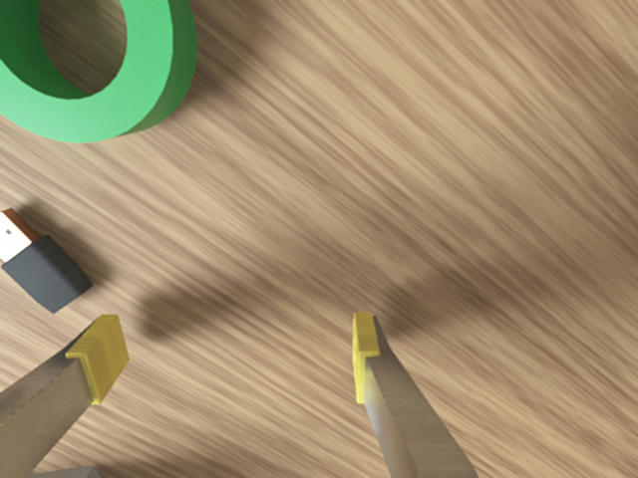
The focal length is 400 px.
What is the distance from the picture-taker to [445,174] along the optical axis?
0.12 m

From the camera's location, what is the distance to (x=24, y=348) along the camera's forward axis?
0.14m

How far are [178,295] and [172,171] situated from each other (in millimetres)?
42

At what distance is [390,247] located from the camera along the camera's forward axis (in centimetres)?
12.7

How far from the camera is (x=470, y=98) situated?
0.11 m

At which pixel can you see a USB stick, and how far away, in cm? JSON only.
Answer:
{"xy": [39, 264], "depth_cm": 12.1}

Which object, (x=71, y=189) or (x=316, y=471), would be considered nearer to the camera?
(x=71, y=189)

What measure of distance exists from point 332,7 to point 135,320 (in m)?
0.12

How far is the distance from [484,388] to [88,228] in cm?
14.9

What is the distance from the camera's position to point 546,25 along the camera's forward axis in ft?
0.34

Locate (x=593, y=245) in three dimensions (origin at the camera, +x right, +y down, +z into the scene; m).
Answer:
(0.088, 0.002, 0.127)

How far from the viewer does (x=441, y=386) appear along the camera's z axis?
5.78 inches

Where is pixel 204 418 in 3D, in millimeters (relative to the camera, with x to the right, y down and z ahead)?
(-44, 69, 153)

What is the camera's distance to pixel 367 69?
10.9 cm

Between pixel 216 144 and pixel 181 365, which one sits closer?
pixel 216 144

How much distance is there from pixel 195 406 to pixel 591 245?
0.15 meters

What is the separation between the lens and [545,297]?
13.3cm

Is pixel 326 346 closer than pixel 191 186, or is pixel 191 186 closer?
pixel 191 186
